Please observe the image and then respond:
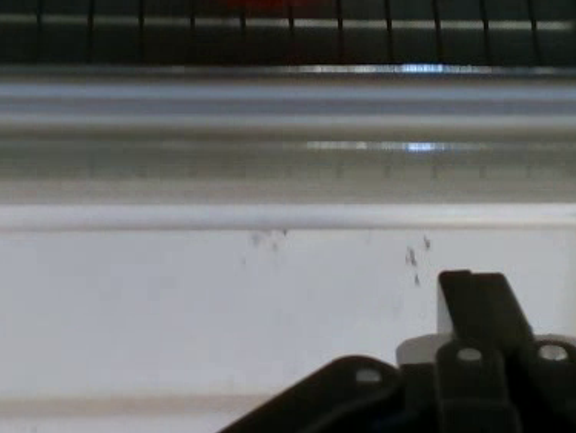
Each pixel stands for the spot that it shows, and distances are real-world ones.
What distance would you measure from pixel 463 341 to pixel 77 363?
30.5 cm

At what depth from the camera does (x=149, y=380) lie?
0.416 m

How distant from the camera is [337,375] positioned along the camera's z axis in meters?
0.133

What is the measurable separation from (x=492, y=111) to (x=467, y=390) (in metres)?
0.312

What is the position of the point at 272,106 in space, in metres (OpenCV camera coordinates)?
(-0.007, -0.049, 0.410)

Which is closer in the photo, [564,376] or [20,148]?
[564,376]

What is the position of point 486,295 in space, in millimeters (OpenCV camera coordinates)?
(35, 14, 163)

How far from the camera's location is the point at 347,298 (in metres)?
0.434

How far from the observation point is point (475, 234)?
0.449 meters

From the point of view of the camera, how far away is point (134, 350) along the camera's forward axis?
1.380 feet

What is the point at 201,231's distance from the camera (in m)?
0.443

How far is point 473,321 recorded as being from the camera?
15.3 centimetres

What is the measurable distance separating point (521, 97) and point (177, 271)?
0.580ft

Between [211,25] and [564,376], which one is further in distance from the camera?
[211,25]

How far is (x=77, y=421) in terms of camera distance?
0.408 meters

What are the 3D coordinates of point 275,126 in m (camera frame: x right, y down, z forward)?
(-0.006, -0.041, 0.423)

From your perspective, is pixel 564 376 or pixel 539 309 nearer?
pixel 564 376

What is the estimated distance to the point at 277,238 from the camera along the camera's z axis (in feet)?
1.458

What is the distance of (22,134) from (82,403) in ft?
0.401

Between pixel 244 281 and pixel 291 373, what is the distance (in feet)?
0.157
